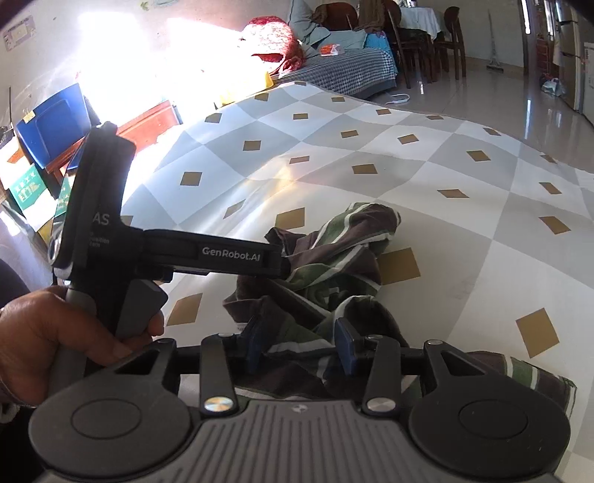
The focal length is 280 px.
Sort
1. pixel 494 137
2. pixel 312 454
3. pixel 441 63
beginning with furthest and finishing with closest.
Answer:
pixel 441 63 → pixel 494 137 → pixel 312 454

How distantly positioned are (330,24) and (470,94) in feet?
4.306

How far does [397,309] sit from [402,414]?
0.212m

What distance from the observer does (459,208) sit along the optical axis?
0.331m

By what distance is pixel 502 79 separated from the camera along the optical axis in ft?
7.082

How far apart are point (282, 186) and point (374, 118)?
438 millimetres

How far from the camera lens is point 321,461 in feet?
0.134

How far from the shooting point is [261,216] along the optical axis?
0.422 m

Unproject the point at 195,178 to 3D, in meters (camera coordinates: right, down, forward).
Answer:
(-0.237, -0.182, 0.587)

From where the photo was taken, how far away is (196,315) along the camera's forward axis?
1.005 ft

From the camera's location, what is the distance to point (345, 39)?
157.9 centimetres

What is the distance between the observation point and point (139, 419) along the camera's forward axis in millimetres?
45

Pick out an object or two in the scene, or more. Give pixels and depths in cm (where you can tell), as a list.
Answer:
- red wooden bench [148,119]: 72.6 cm
- checked sofa [352,71]: 136.4 cm
- shirt [333,253]

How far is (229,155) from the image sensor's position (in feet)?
2.109

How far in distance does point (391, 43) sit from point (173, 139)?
199.9 centimetres

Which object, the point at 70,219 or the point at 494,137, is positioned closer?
the point at 70,219

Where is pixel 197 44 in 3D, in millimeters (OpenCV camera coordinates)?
(-595, -1256, 1180)

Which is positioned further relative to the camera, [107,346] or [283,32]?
[283,32]
